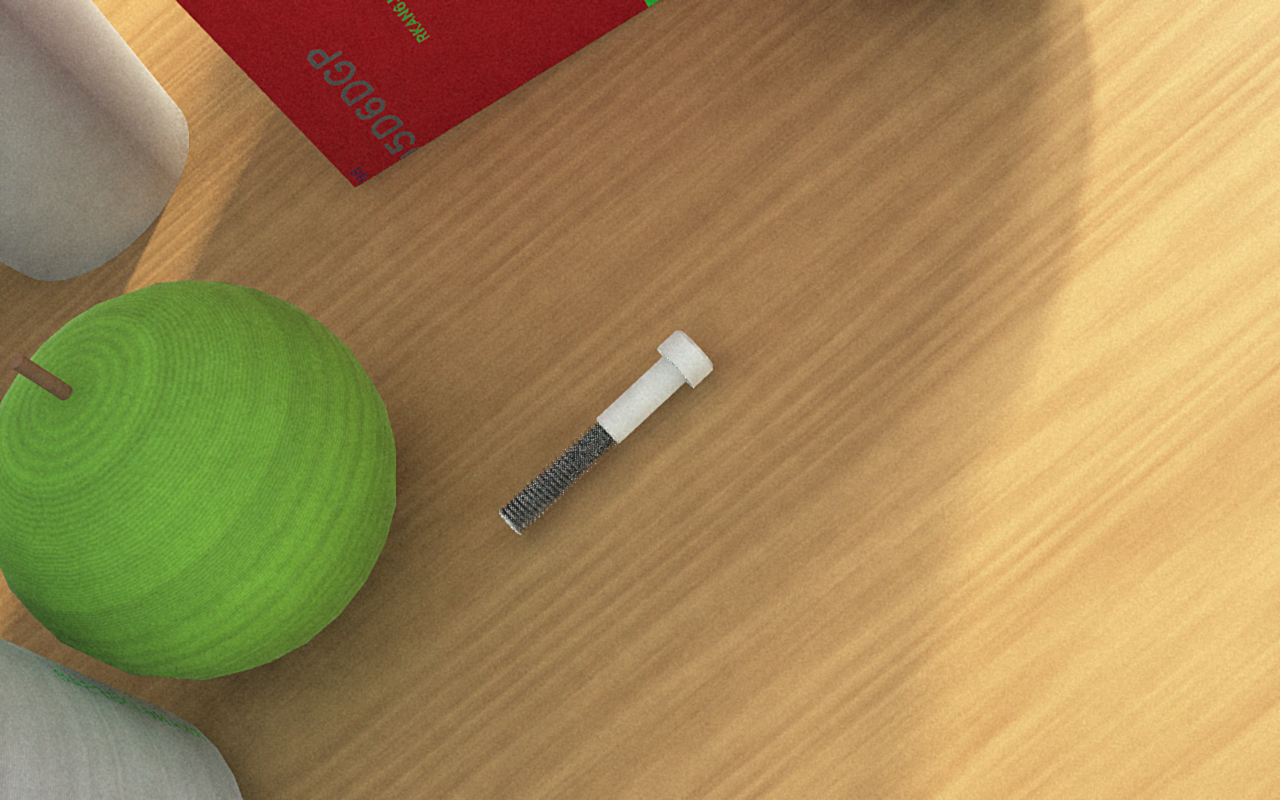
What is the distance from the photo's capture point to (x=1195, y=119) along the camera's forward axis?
0.230m

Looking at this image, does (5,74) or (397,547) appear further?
(5,74)

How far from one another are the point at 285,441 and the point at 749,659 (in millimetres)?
78

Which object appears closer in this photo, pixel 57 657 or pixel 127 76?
pixel 57 657

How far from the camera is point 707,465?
236mm

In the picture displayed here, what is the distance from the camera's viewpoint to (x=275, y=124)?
12.92 inches

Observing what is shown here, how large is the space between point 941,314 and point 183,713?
6.00 inches

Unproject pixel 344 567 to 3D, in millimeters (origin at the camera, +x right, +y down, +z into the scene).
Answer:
(-47, 27, 226)

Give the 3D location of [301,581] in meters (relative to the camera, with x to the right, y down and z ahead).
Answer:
(-0.053, 0.028, 0.220)

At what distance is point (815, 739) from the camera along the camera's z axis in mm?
207

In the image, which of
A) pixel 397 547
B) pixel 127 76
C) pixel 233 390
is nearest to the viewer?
pixel 233 390

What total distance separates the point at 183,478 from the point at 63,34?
137mm

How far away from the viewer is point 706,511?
232 mm

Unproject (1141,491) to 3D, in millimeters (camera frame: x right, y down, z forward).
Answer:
(73, 13, 204)

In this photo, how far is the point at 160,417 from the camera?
20.9 cm

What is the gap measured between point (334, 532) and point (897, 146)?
0.119 metres

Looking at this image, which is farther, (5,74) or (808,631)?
(5,74)

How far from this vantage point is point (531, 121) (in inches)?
11.56

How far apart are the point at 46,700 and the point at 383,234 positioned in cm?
12.5

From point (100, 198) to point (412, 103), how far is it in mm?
79

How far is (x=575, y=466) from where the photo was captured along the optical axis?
9.45 inches

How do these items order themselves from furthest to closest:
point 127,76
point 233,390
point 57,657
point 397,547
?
point 127,76, point 57,657, point 397,547, point 233,390

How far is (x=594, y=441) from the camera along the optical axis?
0.788 ft
